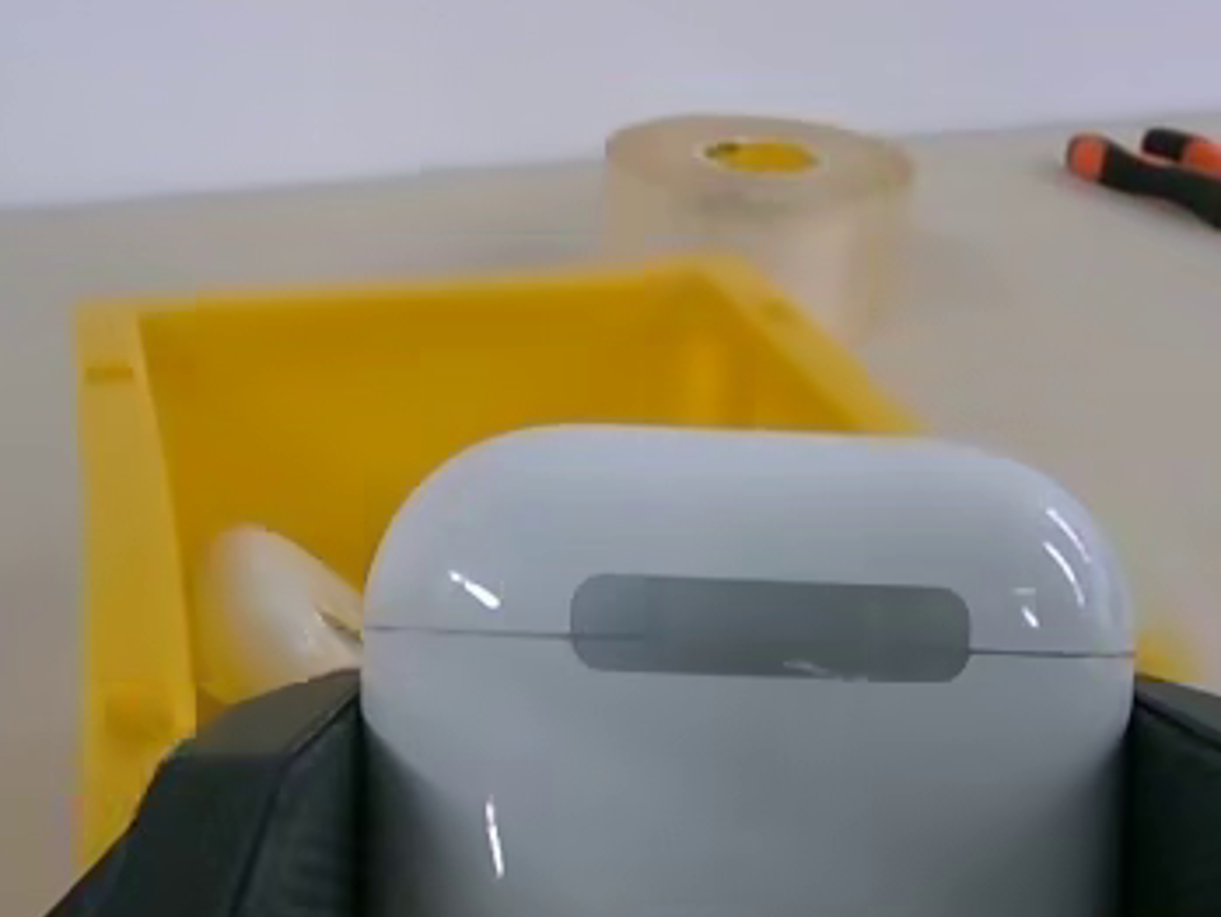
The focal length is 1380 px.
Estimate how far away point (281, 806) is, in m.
0.076
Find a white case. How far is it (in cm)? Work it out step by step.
Pixel: (746, 750)
Opposite edges: (369, 755), (1118, 775)
Apparent size = √((1118 - 369)² + (775 - 755)²) = 749 px
Actual size ≈ 4.9 cm
Depth = focal length · actual size / apparent size = 1380 · 4.9 / 749 = 9.0 cm
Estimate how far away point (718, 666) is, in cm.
8.7
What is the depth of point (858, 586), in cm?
8.7
